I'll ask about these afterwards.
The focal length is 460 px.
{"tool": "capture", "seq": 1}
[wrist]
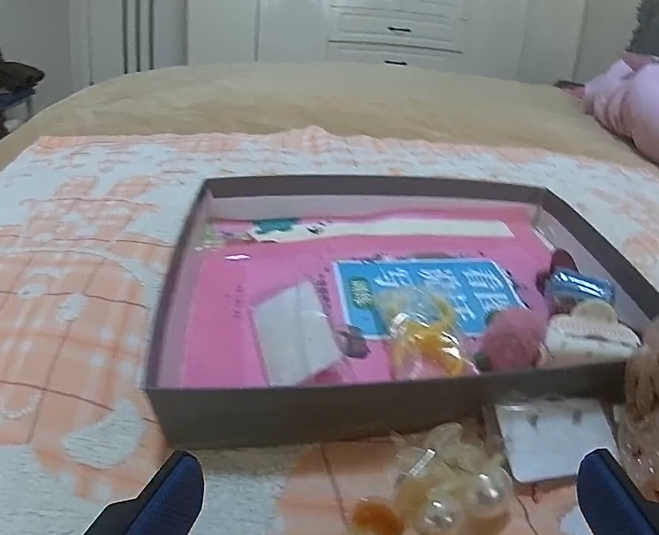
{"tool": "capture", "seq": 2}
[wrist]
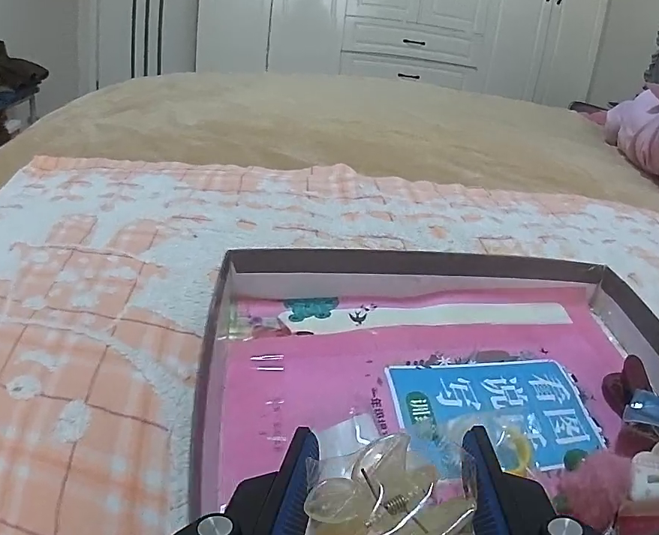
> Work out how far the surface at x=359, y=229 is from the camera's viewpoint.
about 42.2 centimetres
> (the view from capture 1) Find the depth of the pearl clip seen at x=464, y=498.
about 14.9 centimetres
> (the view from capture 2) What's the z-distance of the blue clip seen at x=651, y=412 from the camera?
about 19.9 centimetres
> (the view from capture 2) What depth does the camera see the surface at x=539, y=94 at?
about 247.2 centimetres
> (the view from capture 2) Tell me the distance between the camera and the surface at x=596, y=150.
about 102.0 centimetres
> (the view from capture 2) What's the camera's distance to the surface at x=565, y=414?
about 23.7 centimetres
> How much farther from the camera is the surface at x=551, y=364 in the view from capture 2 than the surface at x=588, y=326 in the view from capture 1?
4.6 centimetres
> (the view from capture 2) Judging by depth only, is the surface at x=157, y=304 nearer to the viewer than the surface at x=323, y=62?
yes
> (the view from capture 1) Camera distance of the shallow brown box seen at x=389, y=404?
about 18.4 centimetres
